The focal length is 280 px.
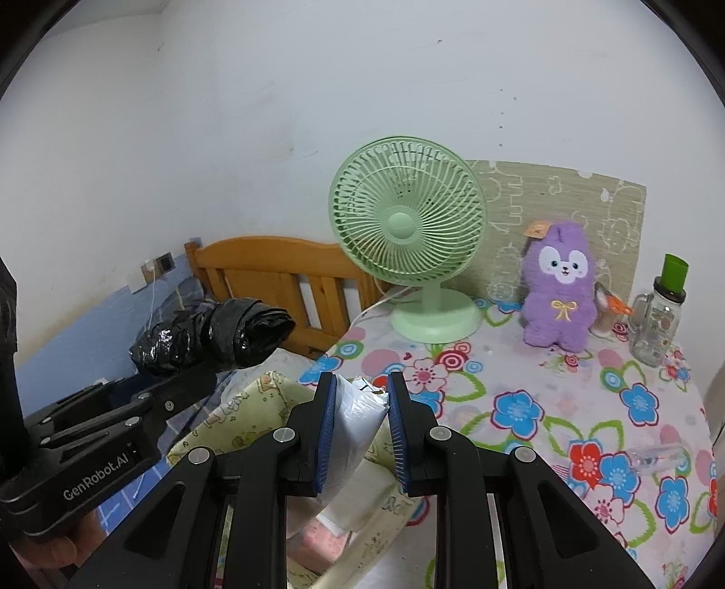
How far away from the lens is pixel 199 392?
0.433 feet

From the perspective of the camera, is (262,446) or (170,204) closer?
(262,446)

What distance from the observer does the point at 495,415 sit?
12.09 inches

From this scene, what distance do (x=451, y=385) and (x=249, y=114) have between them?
83.8 cm

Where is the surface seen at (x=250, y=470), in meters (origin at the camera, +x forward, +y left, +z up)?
(0.061, 0.029, -0.042)

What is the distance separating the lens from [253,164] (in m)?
0.697

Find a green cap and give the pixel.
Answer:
(674,273)

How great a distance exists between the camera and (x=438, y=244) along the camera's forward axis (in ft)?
1.102

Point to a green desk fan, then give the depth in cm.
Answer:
(408,226), 32.8 cm

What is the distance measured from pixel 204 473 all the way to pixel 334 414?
0.059 metres

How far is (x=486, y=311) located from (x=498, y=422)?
26.6 centimetres

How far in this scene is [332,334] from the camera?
0.835 meters

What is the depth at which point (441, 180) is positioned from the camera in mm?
293

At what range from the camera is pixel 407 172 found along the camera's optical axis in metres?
0.301

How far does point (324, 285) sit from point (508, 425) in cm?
57.5

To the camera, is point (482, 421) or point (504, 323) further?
point (504, 323)

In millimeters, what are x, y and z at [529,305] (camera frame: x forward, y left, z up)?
(400, -280, 8)

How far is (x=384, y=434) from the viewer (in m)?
0.221

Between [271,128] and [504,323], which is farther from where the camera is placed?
[271,128]

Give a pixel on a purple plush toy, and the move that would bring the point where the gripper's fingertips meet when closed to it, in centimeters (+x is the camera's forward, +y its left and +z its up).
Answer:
(560,290), offset (22.7, -31.3, 6.8)

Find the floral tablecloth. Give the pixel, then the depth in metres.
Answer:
(567, 407), 0.281 metres
